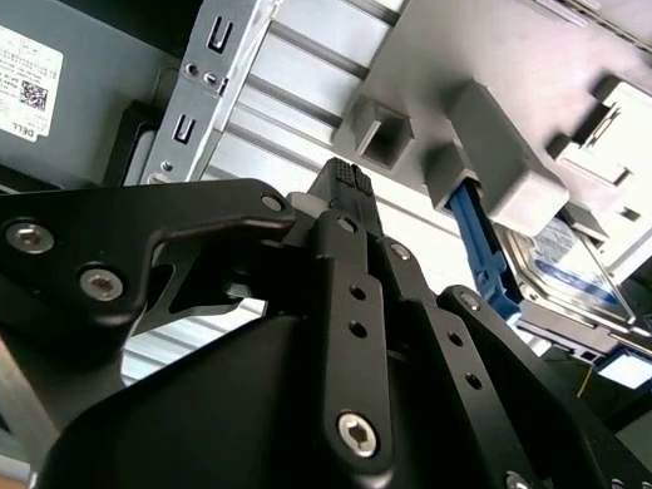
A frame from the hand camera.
The spot at (x=273, y=156) appears at a camera distance of 377 mm.
As far as I can tell, the spot at (x=300, y=33) is 324 mm from the camera.
The distance between the lens and the spot at (x=441, y=221) is 409 mm.
Of the spot at (x=23, y=143) and the spot at (x=289, y=361), nearest the camera position is the spot at (x=289, y=361).
